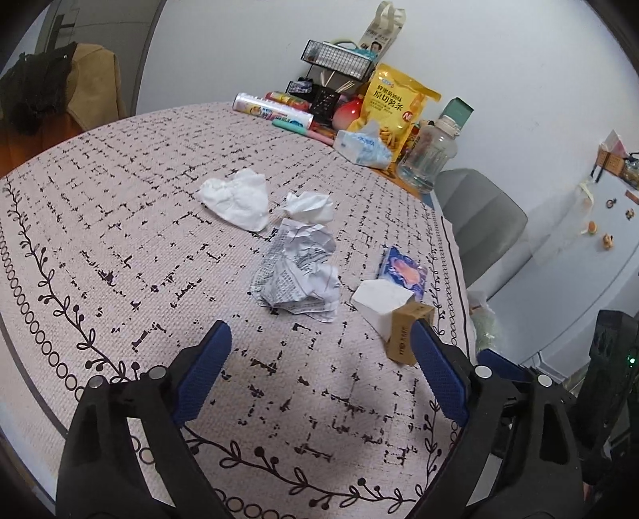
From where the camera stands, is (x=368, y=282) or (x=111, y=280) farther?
(x=368, y=282)

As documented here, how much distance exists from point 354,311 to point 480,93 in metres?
1.061

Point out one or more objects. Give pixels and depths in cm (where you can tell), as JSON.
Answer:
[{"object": "big crumpled printed paper", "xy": [298, 276], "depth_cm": 15.2}, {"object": "table", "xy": [120, 208], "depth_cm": 17.8}, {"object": "flat white tissue", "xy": [237, 199], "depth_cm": 21.6}, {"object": "wire rack", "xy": [340, 60]}, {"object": "blue tissue pack", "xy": [403, 272], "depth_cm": 26.3}, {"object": "smaller wadded tissue", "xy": [310, 207], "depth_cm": 24.2}]

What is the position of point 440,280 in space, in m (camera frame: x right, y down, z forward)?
(0.179, 0.035, 0.327)

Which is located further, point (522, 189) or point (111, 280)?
point (522, 189)

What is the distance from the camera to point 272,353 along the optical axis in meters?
0.159

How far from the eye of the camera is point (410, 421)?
156 mm

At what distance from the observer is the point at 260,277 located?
182 mm

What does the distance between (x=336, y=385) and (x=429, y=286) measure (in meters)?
0.206

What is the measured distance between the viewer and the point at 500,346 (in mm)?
827

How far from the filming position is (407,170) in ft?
1.966

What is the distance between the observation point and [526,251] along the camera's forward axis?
88.8cm

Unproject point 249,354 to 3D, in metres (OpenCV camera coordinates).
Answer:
(-0.046, 0.065, 0.151)

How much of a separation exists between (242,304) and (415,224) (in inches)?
14.33

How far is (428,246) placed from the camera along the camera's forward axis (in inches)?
15.36

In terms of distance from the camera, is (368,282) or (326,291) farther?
(368,282)

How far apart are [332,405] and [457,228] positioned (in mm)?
947

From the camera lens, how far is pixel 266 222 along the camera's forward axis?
0.233 m
